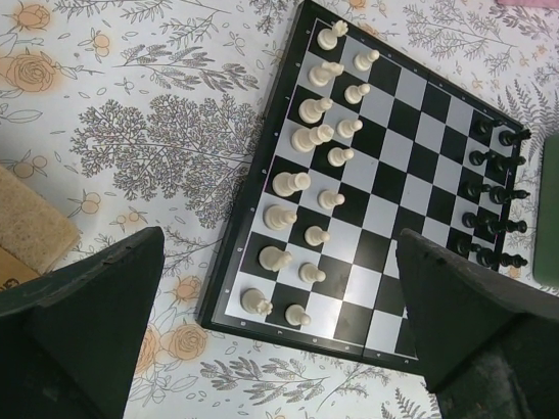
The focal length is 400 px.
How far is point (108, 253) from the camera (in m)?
0.117
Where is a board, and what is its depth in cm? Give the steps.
Location: (393, 192)
Edges: (325, 354), (420, 66)
Size in pixels = sqrt((420 - 325)^2 + (354 - 66)^2) = 303 px
Actual size ≈ 27.7 cm
Distance from the camera = focal length * actual size / size in pixels = 400 * 27.7 / 303 = 36.6 cm
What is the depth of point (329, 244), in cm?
33.0
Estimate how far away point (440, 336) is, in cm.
10.2
